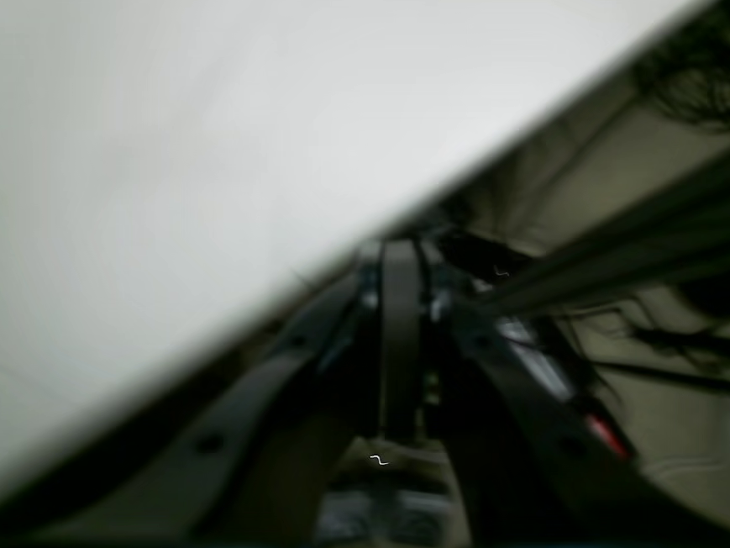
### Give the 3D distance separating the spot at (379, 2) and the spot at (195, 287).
They're about 0.10m apart.

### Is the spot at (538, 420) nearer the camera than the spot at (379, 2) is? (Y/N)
Y.

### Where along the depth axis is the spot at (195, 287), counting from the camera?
Looks like 0.13m.

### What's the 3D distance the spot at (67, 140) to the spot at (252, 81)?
roughly 0.05m

